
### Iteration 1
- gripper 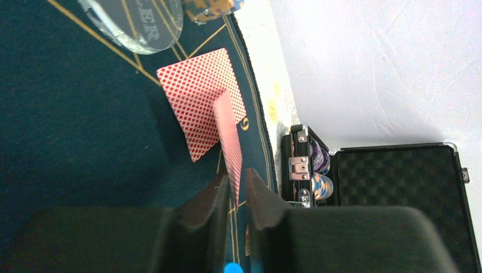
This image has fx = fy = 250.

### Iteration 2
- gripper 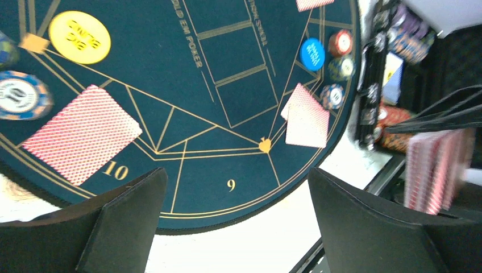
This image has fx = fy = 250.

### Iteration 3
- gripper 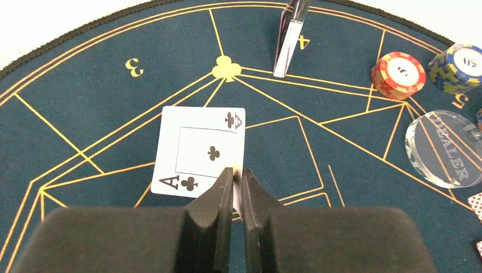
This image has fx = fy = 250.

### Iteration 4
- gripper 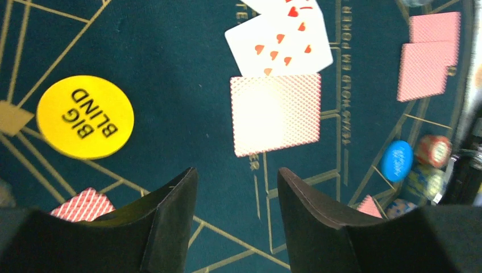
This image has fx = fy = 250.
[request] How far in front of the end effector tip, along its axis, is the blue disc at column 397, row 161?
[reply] 0.085 m.
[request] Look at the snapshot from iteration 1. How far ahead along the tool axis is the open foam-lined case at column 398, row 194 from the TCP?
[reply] 0.129 m.
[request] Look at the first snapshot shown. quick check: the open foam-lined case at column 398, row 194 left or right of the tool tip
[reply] Right.
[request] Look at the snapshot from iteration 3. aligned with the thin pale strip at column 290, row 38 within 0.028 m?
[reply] No.
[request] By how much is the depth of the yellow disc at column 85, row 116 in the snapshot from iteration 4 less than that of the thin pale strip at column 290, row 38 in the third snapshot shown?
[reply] 0.037 m.
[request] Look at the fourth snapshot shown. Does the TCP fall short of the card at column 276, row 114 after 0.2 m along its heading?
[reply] No.
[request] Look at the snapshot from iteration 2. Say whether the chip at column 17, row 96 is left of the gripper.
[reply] Yes.
